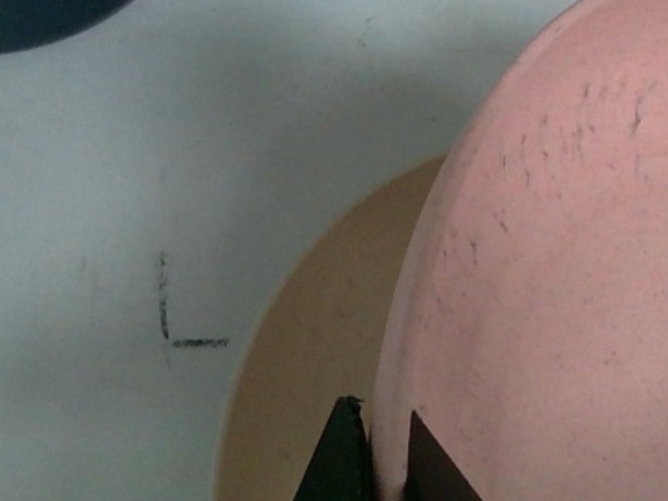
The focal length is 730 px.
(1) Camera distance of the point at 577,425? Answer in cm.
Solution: 13.8
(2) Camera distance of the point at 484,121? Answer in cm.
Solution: 12.2
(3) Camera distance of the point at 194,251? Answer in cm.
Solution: 23.3
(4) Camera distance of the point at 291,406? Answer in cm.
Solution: 20.0
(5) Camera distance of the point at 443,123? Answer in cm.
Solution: 26.9
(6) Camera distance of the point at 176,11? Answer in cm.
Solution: 26.5
